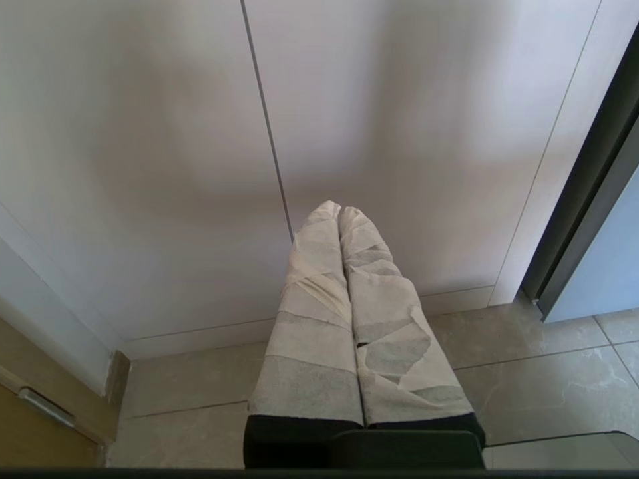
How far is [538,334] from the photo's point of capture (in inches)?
42.99

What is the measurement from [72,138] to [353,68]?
396 millimetres

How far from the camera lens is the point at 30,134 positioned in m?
0.577

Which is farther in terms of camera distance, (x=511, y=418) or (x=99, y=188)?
(x=511, y=418)

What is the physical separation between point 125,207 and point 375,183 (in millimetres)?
417

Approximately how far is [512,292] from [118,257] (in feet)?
2.968

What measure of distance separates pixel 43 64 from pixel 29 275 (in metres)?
0.393

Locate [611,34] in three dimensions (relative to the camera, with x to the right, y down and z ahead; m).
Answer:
(0.402, -0.283, 0.632)

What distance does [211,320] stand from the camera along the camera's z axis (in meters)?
0.990

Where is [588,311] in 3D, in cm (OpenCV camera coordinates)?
(62.6, 16.8, 106.1)

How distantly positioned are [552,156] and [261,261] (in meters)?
0.558

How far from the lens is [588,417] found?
973 mm

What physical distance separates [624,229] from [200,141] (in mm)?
772

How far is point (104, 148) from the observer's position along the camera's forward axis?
0.615m

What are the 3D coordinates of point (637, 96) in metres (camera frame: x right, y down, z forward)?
(0.474, -0.214, 0.685)

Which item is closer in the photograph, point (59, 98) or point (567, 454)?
point (59, 98)

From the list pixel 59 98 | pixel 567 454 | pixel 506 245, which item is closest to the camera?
pixel 59 98

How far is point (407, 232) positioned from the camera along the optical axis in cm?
87.4

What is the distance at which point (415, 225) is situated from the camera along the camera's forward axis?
860 mm

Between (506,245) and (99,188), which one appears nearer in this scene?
(99,188)

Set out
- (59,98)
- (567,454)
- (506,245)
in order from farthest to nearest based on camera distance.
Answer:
1. (506,245)
2. (567,454)
3. (59,98)

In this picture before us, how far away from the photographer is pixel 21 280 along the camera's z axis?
716mm

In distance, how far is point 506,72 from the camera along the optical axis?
0.643m
